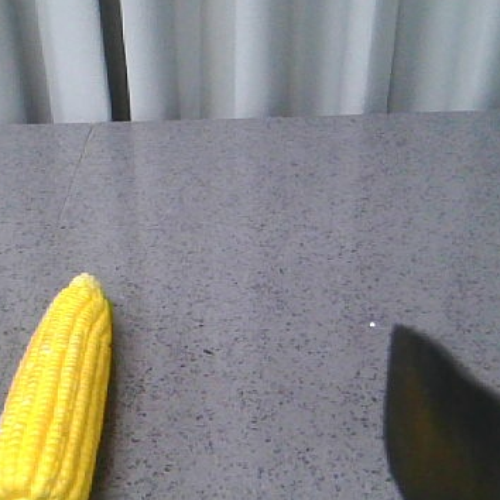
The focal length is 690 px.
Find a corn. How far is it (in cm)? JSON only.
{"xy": [44, 447], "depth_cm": 31.4}
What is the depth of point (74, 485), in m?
0.31
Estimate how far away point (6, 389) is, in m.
0.41
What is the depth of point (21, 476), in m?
0.30
